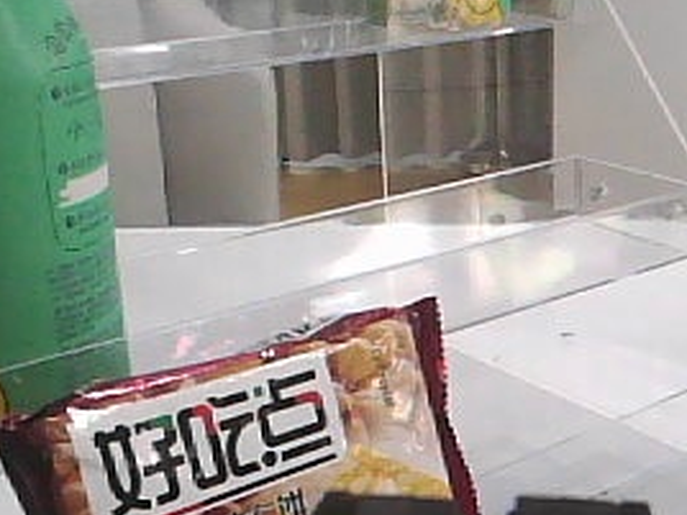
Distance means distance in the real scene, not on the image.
Q: How far do you reckon pixel (x=554, y=513) is from pixel (x=78, y=88)? No need to be exact. Don't use digits.
A: Twenty-nine centimetres
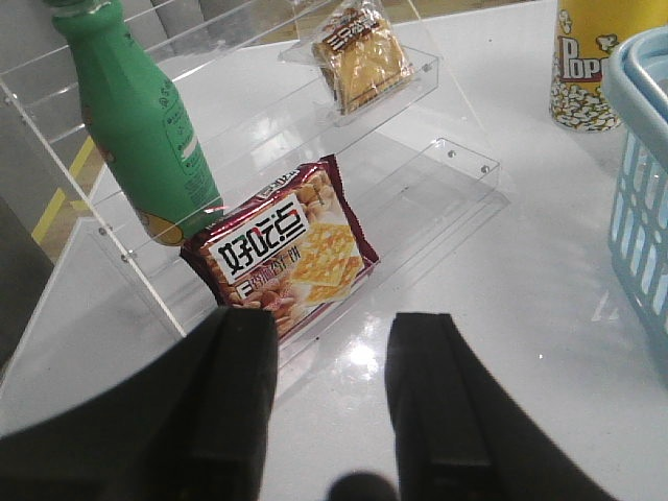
Q: How far do you reckon pixel (x=380, y=352) is from pixel (x=614, y=22)? No need to be exact. Don't use digits.
A: Thirty-eight centimetres
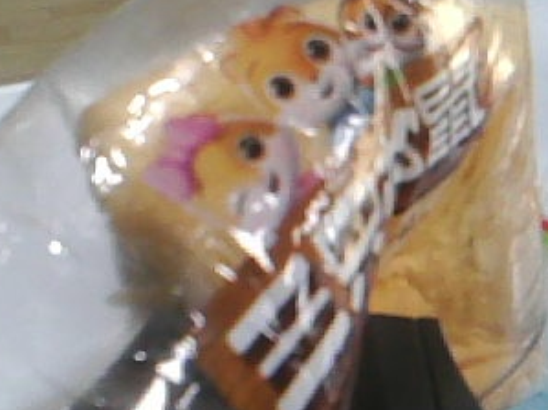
Q: How far do you reckon pixel (x=411, y=288) is from pixel (x=297, y=379)? No need to be exact. Don't use digits.
A: Four centimetres
